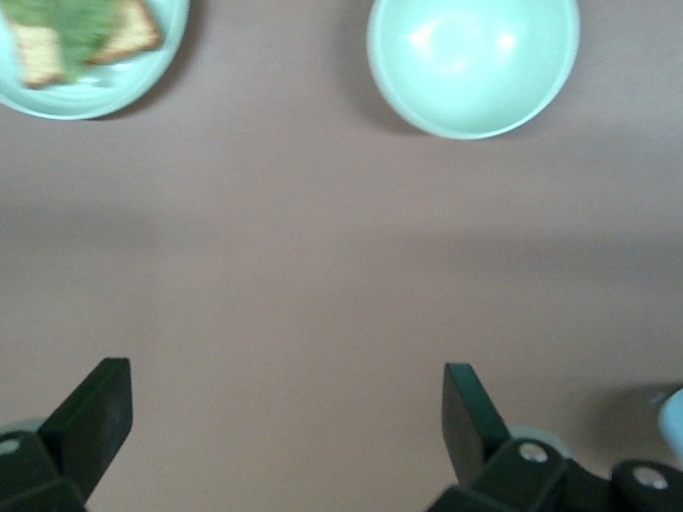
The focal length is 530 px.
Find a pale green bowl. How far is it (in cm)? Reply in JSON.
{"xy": [473, 22], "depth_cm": 39.5}
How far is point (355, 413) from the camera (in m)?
0.468
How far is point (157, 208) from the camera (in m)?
0.448
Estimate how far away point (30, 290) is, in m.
0.470
